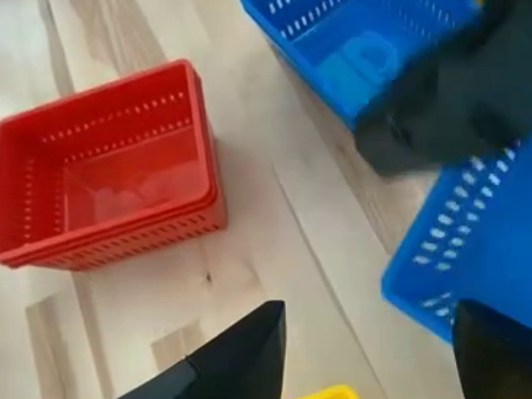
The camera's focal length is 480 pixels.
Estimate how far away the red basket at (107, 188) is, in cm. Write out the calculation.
Real size: about 12.5 cm
Opposite edges: (72, 97), (122, 258)
Apparent size = sqrt((122 - 72)^2 + (258 - 97)^2) = 169 px
Distance = focal length * real size / apparent size = 480 * 12.5 / 169 = 35.5 cm
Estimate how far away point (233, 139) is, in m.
0.396
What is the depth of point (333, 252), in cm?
34.0
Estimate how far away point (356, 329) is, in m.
0.316
